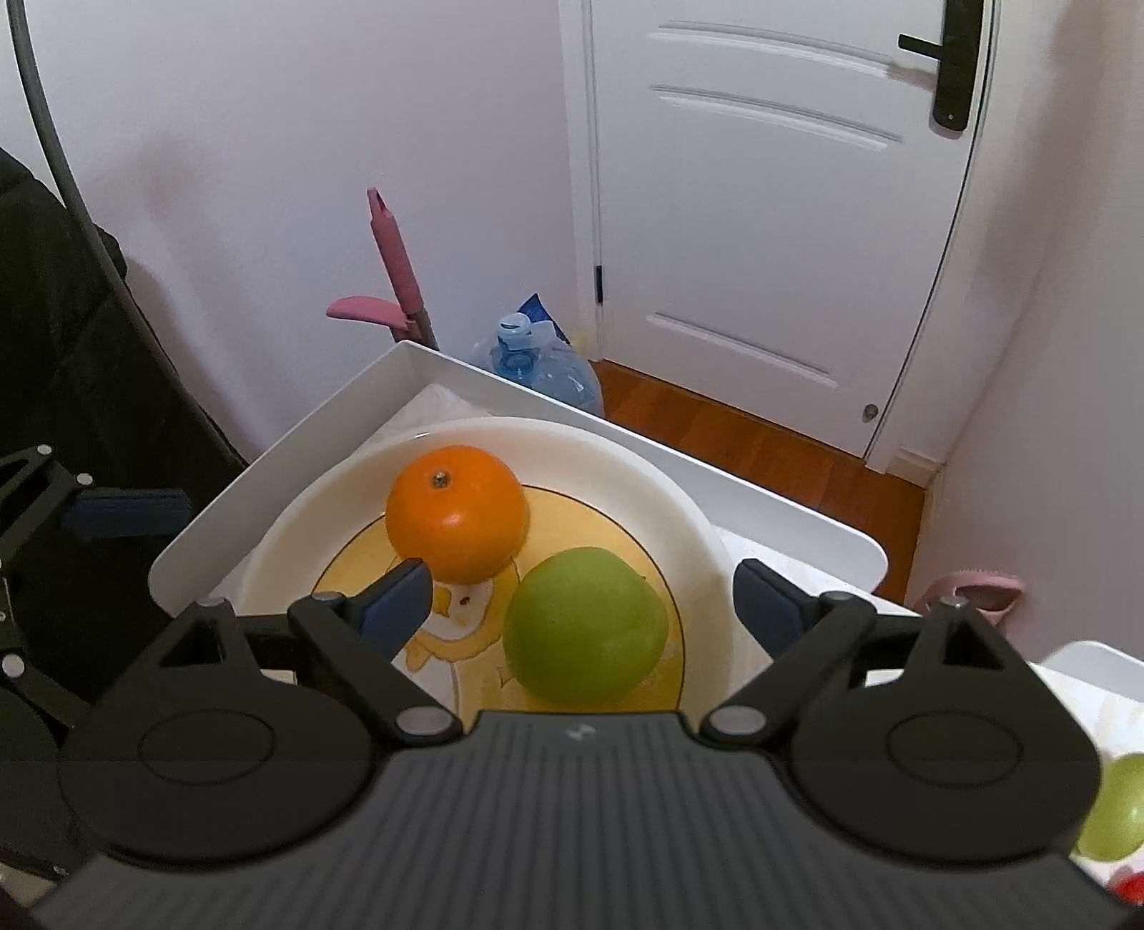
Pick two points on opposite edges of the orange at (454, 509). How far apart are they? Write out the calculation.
Real size ≈ 5.6 cm
Opposite edges: (402, 471), (515, 555)
Apparent size = √((515 - 402)² + (555 - 471)²) = 141 px
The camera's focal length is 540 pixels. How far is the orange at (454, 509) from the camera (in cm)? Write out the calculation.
Depth = focal length × real size / apparent size = 540 × 5.6 / 141 = 21.4 cm
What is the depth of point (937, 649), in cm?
6.6
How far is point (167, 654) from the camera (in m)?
0.062
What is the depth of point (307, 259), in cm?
66.4
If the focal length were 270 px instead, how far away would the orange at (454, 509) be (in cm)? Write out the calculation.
Depth = focal length × real size / apparent size = 270 × 5.6 / 141 = 10.7 cm
